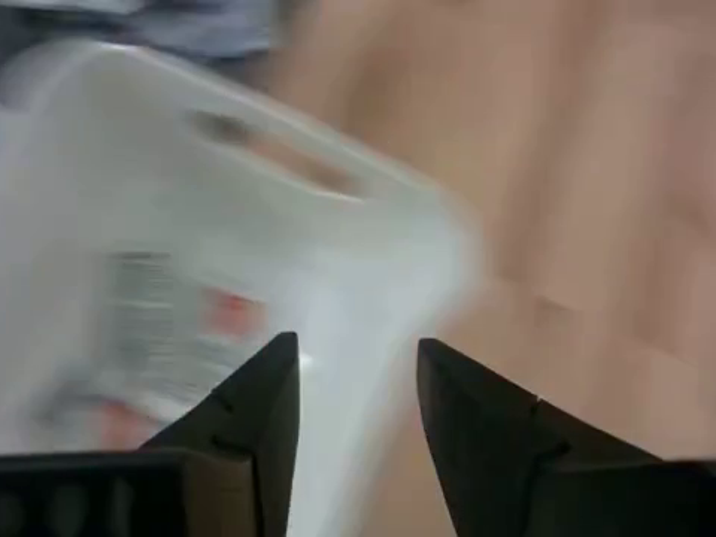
Judge whether point column 633, row 228 lies more than 20 inches away from the camera.
A: Yes
B: No
B

Judge whether point column 322, row 488 lies more than 20 inches away from the camera.
A: No
B: Yes
A

Judge whether point column 382, row 54 lies more than 4 inches away from the camera.
A: No
B: Yes
B

Judge whether point column 469, row 343 lies more than 4 inches away from the camera.
A: No
B: Yes
B

Judge whether point column 114, row 367 lies more than 3.1 inches away from the camera.
A: Yes
B: No
A

Judge whether point column 472, row 390 lies more than 4 inches away from the camera.
A: No
B: Yes
A

How far off is point column 342, row 97 from whoever took this picture?
A: 14 inches
B: 9 inches
B

